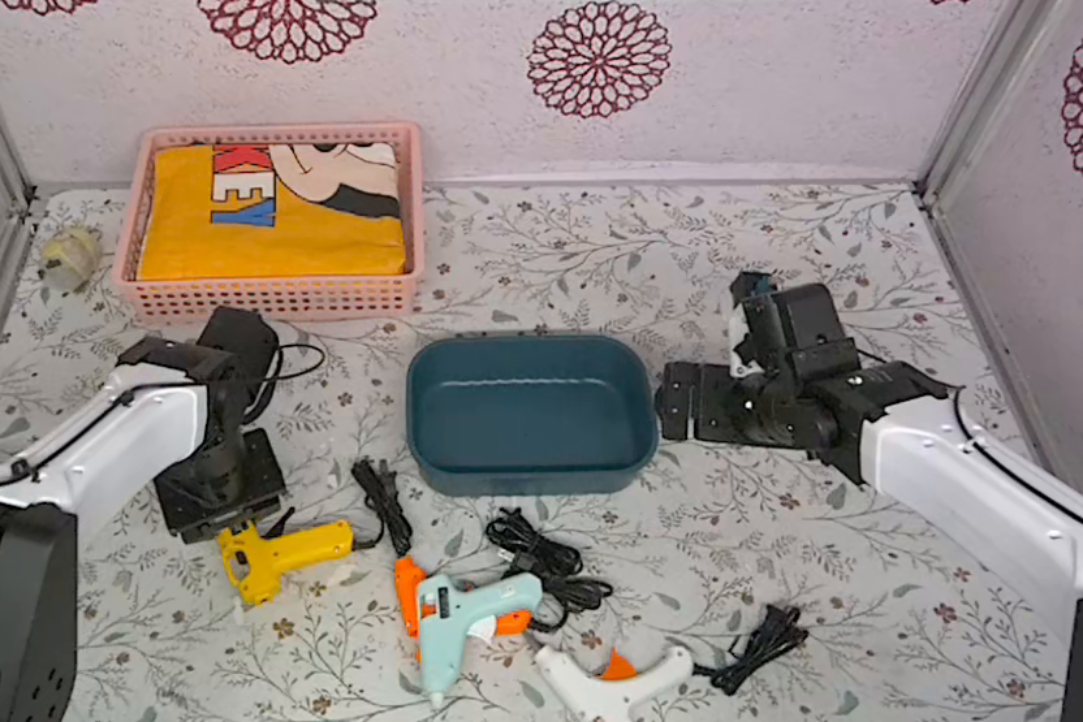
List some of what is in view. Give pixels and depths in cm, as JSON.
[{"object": "white hot glue gun", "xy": [605, 703], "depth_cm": 82.7}, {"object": "blue gun black cable", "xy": [559, 570], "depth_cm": 89.1}, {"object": "white gun black cable", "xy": [779, 630], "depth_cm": 86.8}, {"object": "teal plastic storage box", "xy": [483, 414], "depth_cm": 103.1}, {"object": "small beige toy", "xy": [70, 256], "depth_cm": 110.0}, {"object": "yellow folded cloth", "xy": [301, 208], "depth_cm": 113.2}]
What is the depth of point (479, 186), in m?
1.251
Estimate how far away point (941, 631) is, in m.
0.880
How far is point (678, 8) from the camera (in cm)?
111.3
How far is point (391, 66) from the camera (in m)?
1.150
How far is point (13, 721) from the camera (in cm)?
45.5
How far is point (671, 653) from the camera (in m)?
0.851
